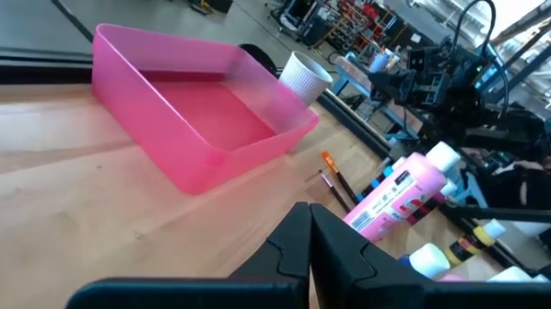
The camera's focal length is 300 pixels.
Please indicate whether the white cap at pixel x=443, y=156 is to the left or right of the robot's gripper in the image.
right
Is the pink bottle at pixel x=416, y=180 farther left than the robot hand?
no
